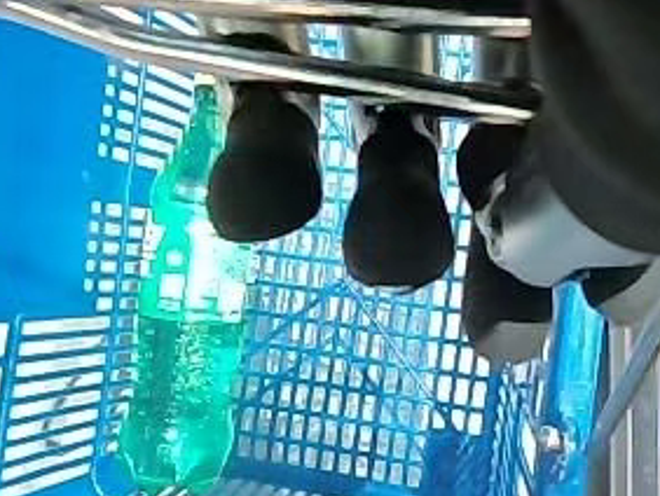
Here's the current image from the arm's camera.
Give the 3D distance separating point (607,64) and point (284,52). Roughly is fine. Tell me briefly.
~59 mm
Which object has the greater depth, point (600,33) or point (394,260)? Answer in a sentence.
Point (394,260) is the more distant one.
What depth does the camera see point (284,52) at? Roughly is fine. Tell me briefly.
113 mm, roughly.
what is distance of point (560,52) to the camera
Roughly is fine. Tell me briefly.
Approximately 69 mm.
